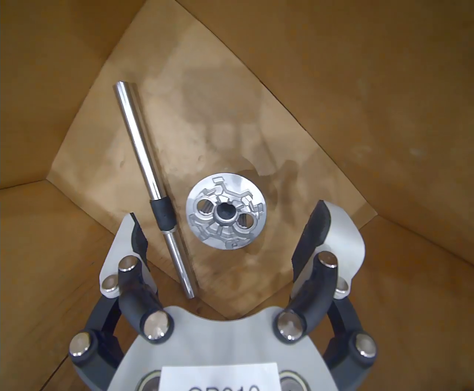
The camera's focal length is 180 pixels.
Please check if the round metal disc at x=226, y=208's width goes beyond 0.093m. Return a boolean.
Answer:
False
How far apart, point to point, are the round metal disc at x=226, y=208 and the thin shiny metal rod at x=127, y=99?
Answer:
0.129m.
Tell me the distance from the viewpoint to the thin shiny metal rod at x=127, y=99.
Answer:
0.152m.
